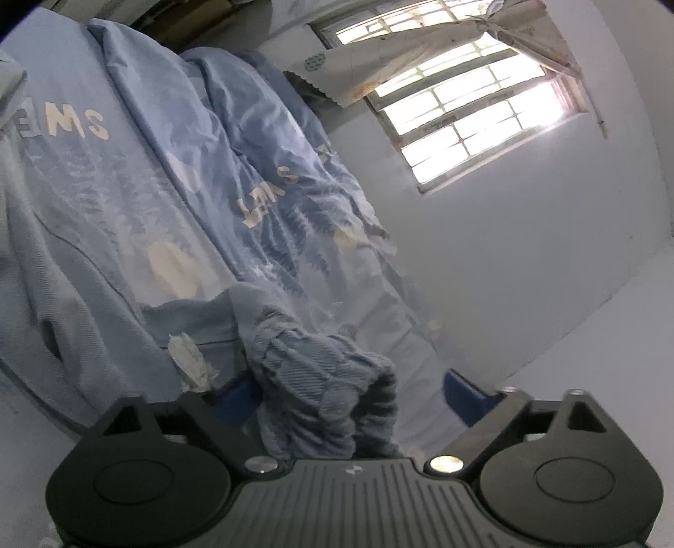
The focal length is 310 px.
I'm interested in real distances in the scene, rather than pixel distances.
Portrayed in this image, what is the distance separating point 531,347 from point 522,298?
0.332 meters

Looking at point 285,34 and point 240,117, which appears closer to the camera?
point 240,117

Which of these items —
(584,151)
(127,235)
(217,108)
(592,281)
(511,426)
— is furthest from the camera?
(592,281)

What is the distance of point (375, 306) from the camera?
2.841 ft

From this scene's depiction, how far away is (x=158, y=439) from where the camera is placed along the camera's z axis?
0.063 meters

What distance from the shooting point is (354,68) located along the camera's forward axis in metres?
0.929

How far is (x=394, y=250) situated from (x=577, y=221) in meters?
1.080

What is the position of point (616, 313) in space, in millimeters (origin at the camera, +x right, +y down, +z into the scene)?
(1609, 102, 1413)

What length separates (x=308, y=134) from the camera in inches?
39.22

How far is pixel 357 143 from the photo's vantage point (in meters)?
1.160

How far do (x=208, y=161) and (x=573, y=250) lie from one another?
170.1 cm

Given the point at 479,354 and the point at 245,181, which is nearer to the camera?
the point at 245,181

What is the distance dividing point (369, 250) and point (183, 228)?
0.594m

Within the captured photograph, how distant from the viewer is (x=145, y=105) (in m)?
0.377

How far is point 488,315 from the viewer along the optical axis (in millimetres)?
1454

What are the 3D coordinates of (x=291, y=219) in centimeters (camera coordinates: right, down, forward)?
(-14.5, -18.5, 73.0)

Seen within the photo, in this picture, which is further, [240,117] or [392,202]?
[392,202]

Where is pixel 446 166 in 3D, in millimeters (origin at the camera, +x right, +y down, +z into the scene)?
(438, -608, 1330)

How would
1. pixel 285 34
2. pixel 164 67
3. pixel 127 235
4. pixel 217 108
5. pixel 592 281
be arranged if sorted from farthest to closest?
pixel 592 281
pixel 285 34
pixel 217 108
pixel 164 67
pixel 127 235

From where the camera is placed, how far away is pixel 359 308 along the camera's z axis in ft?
2.687

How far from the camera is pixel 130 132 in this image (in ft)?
1.104

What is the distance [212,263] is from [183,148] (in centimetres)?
26.8

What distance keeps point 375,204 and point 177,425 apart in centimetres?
125.0
